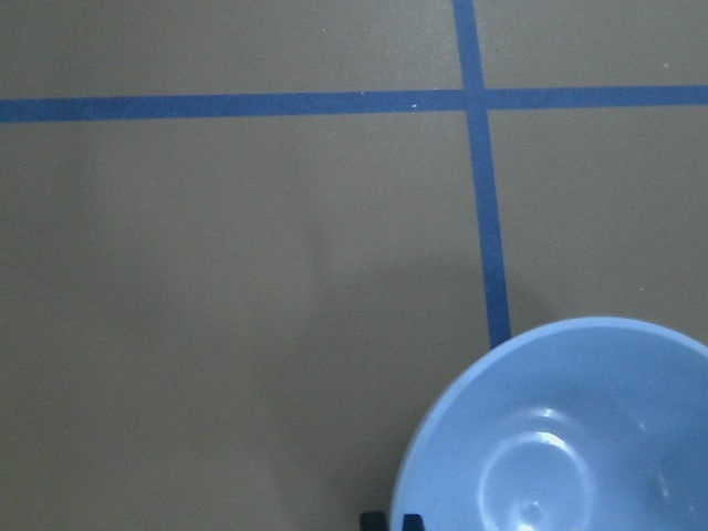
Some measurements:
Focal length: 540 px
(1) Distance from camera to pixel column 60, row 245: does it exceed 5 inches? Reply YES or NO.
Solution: YES
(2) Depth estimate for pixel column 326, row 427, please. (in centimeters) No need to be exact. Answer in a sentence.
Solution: The depth of pixel column 326, row 427 is 22 centimeters.
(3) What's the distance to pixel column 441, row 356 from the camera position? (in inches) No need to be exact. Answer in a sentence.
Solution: In this image, the depth of pixel column 441, row 356 is roughly 9 inches.
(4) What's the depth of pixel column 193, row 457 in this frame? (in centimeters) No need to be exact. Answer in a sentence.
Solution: The z-distance from the camera to pixel column 193, row 457 is 22 centimeters.
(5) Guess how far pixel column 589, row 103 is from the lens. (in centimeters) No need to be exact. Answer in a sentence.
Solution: Along the camera's viewing axis, pixel column 589, row 103 is 26 centimeters out.
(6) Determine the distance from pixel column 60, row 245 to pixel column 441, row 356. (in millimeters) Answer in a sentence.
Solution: The estimated distance from pixel column 441, row 356 to pixel column 60, row 245 is 165 millimeters.
